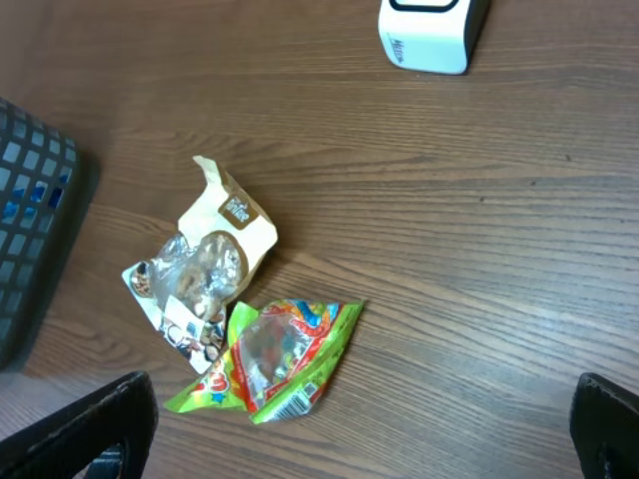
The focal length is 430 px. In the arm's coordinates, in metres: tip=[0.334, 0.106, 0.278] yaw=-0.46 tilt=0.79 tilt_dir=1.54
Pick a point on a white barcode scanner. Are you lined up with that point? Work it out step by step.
White barcode scanner: at (427, 27)
Spot straight below the gripper: (498, 371)
Offset right in the image ~ -0.033 m
Offset up in the image ~ 0.303 m
Image right, in the arm's axes = (cos(yaw), sin(yaw)) = (cos(-0.46), sin(-0.46)) = (0.896, -0.444)
Image up, in the arm's axes = (-sin(yaw), cos(yaw)) = (0.444, 0.896)
Move = offset right * image right + offset up * image up = -0.033 * (0.896, -0.444) + 0.303 * (0.444, 0.896) = (0.105, 0.286) m
New position = tip + move = (0.334, 0.106) + (0.105, 0.286) = (0.439, 0.392) m
Length of the move = sqrt(0.105**2 + 0.286**2) = 0.305 m
Lined up (within 0.02 m)? 0.305 >= 0.02, so no
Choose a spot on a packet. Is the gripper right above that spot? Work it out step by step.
Packet: at (265, 379)
Spot straight below the gripper: (498, 371)
Offset right in the image ~ -0.193 m
Offset up in the image ~ -0.010 m
Image right, in the arm's axes = (cos(yaw), sin(yaw)) = (cos(-0.46), sin(-0.46)) = (0.896, -0.444)
Image up, in the arm's axes = (-sin(yaw), cos(yaw)) = (0.444, 0.896)
Move = offset right * image right + offset up * image up = -0.193 * (0.896, -0.444) + (-0.010) * (0.444, 0.896) = (-0.177, 0.077) m
New position = tip + move = (0.334, 0.106) + (-0.177, 0.077) = (0.157, 0.183) m
Length of the move = sqrt((-0.177)**2 + 0.077**2) = 0.193 m
Lined up (within 0.02 m)? 0.193 >= 0.02, so no
